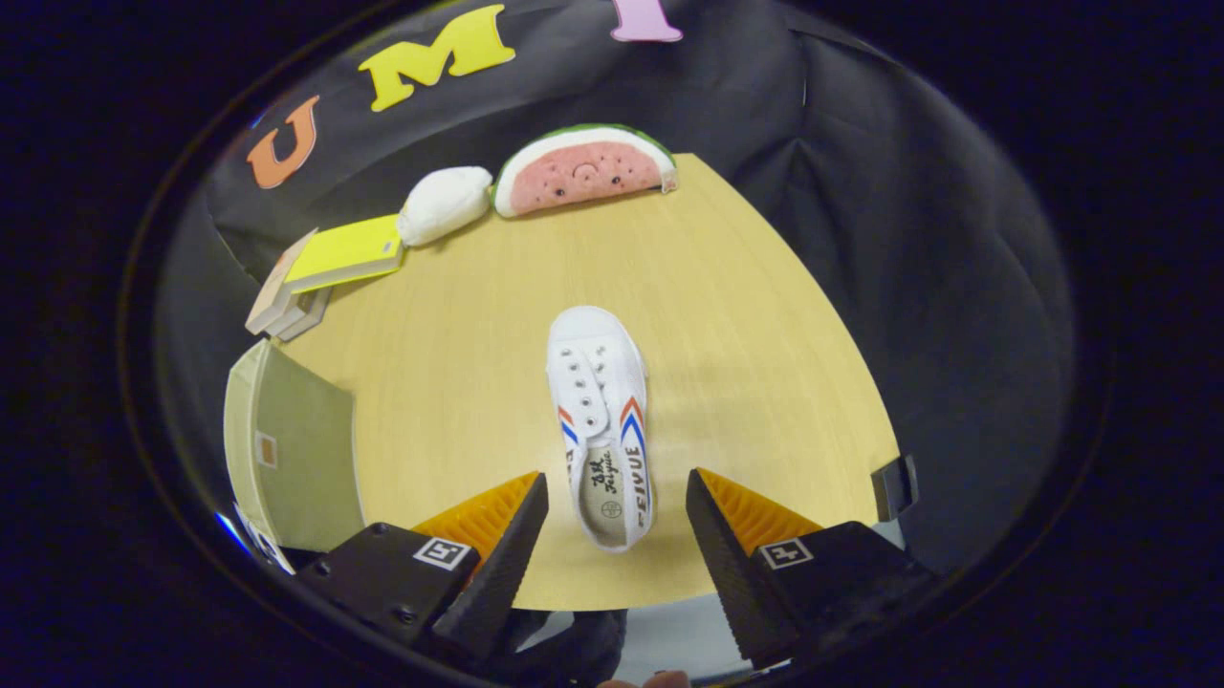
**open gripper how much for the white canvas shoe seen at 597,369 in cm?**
6.3 centimeters

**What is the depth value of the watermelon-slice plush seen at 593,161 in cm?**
37.2 centimeters

